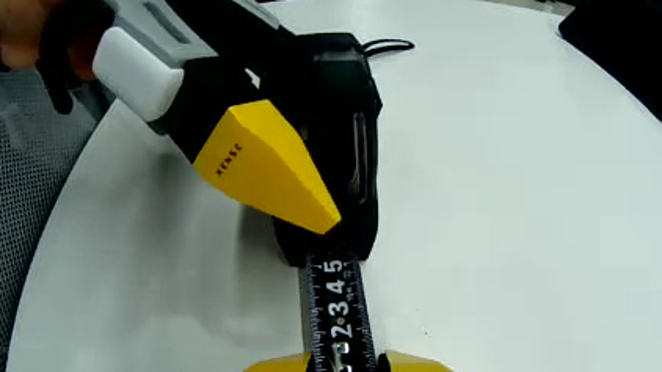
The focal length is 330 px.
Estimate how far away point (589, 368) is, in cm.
10.9
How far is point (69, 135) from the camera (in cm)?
22.4
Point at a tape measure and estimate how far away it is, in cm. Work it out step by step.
Position in the image: (344, 355)
Opposite edges: (309, 325), (368, 316)
Apparent size = √((368 − 309)² + (325 − 316)²) = 60 px
Real size ≈ 2.2 cm
Distance from the camera = focal length × real size ÷ apparent size = 330 × 2.2 ÷ 60 = 12.1 cm
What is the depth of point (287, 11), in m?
0.39
